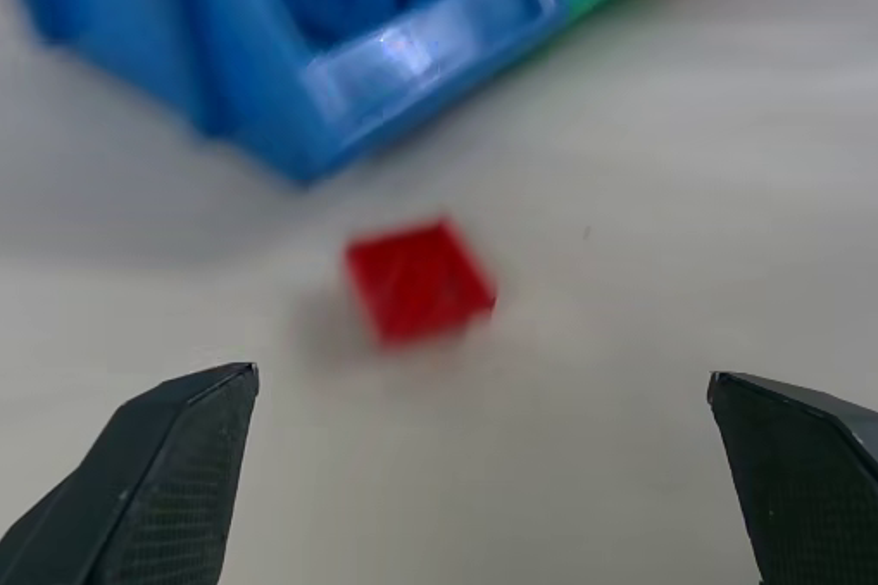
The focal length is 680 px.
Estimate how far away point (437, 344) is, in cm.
17.2
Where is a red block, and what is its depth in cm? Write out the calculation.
Pixel: (421, 282)
Edges: (357, 297), (481, 267)
Span in pixels = √((481 − 357)² + (297 − 267)²) = 128 px
Actual span ≈ 3.3 cm
Depth = focal length × actual span / span in pixels = 680 × 3.3 / 128 = 17.5 cm
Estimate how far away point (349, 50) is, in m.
0.187
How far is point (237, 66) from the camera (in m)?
0.187
